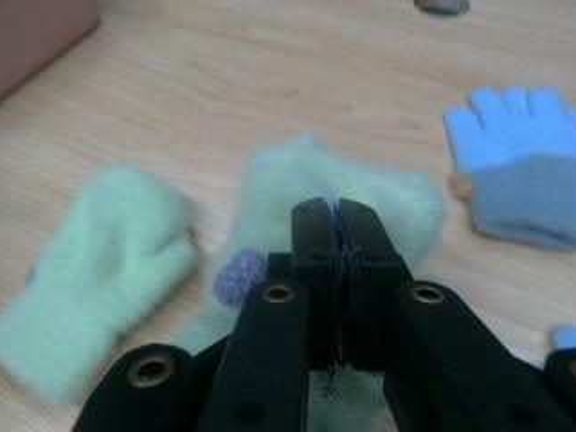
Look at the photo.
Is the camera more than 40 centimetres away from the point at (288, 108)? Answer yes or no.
no

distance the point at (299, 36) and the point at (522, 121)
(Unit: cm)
18.6 centimetres

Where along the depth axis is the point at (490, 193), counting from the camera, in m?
0.212 metres

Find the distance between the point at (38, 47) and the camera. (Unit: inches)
12.0 inches

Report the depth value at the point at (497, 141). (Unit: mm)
239 millimetres

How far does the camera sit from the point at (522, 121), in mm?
247 millimetres

